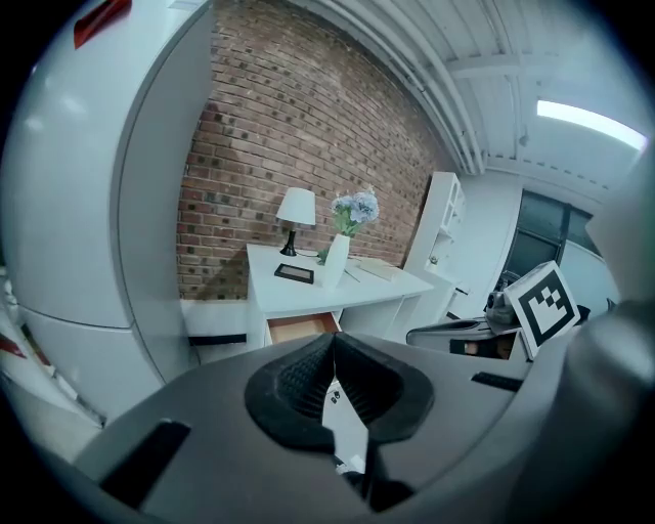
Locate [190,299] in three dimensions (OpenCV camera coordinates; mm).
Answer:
(-852, 240, 750)

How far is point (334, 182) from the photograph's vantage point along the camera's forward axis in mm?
1002

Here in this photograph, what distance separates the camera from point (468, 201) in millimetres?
2095

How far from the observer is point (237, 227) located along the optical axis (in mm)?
785

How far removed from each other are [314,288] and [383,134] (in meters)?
1.359

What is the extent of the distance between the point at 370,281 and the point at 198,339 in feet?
3.903

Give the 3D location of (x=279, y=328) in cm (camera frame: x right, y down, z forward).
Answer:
(-20.4, 28.1, 59.5)

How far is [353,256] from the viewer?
1354 millimetres

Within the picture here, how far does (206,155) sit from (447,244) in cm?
278.2

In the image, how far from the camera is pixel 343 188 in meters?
1.058

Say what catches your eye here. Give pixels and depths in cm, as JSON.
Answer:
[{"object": "distant drawer", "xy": [301, 325], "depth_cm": 64.9}]

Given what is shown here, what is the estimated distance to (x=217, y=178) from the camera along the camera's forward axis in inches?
24.90

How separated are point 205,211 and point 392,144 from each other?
1.522m

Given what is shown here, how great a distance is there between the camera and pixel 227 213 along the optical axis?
28.64 inches

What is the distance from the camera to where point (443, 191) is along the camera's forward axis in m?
1.462

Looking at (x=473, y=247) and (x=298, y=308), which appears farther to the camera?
(x=473, y=247)

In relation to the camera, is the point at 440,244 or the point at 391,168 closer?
the point at 391,168

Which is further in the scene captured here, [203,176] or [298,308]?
[203,176]
